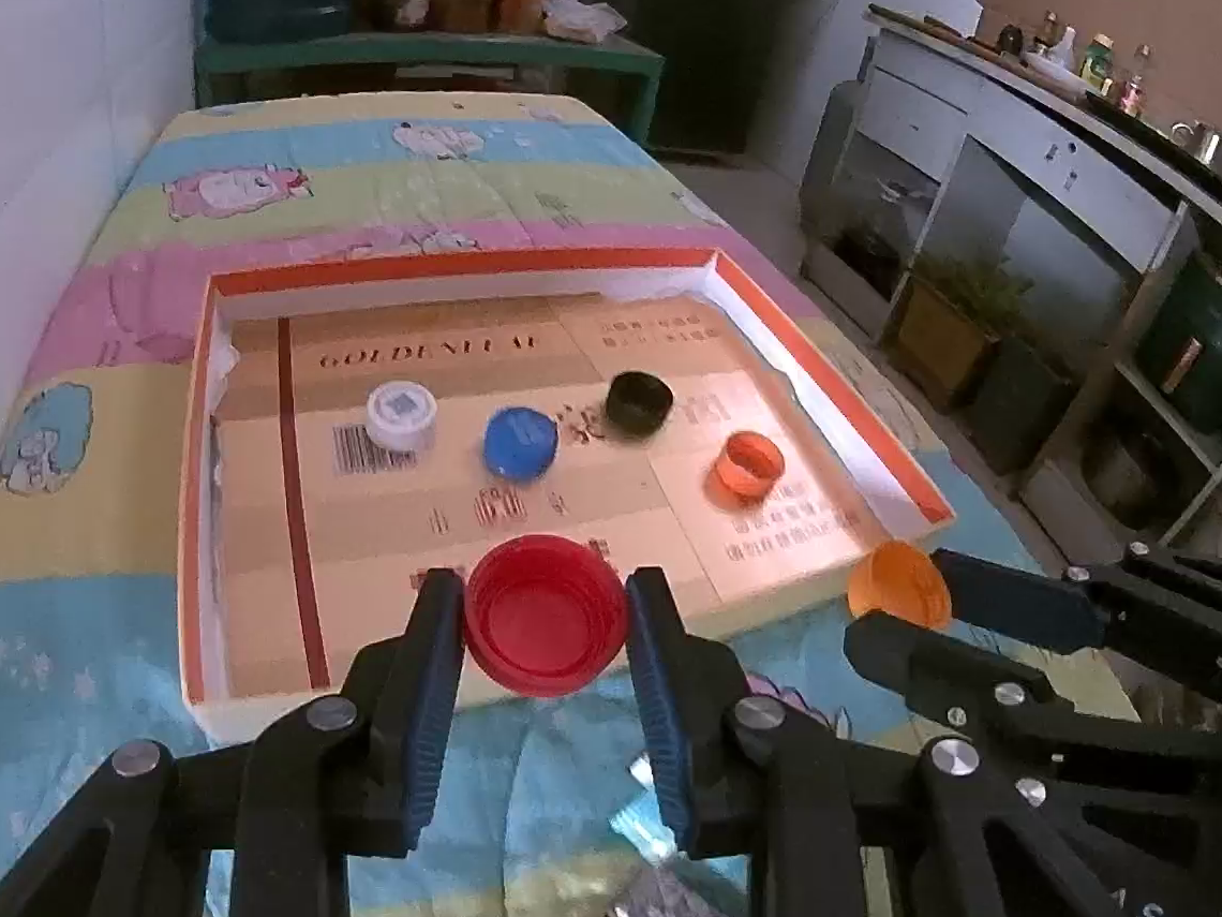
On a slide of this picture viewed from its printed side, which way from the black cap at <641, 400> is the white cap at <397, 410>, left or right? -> Left
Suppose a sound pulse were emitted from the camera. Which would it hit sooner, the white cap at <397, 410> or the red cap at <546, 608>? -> The red cap
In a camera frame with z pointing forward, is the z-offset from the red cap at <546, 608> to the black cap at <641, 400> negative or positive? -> Positive
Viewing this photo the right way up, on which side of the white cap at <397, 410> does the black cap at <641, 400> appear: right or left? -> Right
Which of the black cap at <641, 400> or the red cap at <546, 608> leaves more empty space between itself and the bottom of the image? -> The black cap
